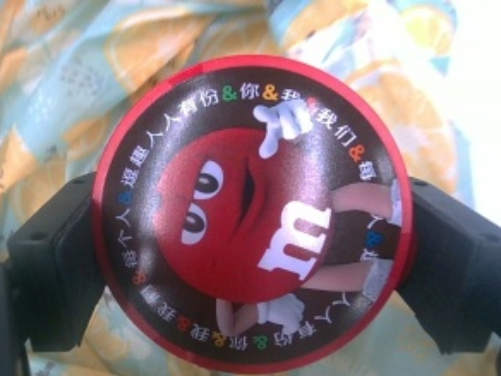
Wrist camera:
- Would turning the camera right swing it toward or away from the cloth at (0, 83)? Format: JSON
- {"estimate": "away from"}
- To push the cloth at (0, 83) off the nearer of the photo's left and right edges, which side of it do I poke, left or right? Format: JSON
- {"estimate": "right"}
